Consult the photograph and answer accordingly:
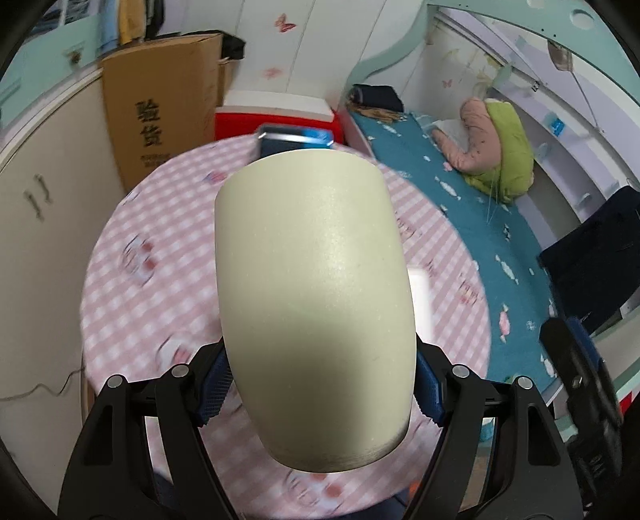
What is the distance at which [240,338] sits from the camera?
0.248ft

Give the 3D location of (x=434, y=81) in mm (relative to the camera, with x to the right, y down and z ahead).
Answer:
(829, -1282, 1312)

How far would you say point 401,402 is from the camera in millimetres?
74

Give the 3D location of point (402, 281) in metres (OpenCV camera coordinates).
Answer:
(0.029, 0.009, 0.084)

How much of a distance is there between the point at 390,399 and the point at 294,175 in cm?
8.2

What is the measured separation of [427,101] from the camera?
1.459 metres

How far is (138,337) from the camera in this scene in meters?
0.181

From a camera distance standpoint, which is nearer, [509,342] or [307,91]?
[509,342]

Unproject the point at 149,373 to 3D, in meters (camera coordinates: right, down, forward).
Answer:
(-0.158, 0.108, 0.167)

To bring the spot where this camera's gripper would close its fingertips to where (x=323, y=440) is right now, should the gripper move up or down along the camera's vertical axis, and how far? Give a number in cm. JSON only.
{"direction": "down", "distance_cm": 2.6}

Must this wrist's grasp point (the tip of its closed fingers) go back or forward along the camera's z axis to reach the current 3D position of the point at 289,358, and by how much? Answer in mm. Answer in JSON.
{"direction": "back", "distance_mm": 62}

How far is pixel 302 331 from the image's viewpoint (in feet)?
0.227

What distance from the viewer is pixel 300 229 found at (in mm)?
73

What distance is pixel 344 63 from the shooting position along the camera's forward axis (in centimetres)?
121.0

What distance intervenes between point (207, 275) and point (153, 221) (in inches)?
4.44

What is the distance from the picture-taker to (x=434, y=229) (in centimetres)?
38.4

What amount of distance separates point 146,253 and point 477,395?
0.308 metres

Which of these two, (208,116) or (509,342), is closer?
(509,342)

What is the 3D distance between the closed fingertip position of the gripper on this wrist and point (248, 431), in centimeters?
13.8

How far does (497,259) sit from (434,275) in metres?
0.827

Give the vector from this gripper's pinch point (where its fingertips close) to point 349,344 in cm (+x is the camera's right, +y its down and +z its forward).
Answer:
(0.9, -0.9, -6.1)

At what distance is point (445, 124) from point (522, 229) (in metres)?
0.839

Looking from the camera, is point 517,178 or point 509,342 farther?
point 517,178

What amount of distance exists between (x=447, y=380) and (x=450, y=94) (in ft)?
6.846

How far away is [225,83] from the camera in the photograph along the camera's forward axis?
96.9 centimetres

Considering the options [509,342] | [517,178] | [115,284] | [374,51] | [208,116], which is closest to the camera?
[115,284]

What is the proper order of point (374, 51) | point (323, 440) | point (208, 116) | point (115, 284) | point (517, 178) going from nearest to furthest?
point (323, 440), point (115, 284), point (208, 116), point (517, 178), point (374, 51)
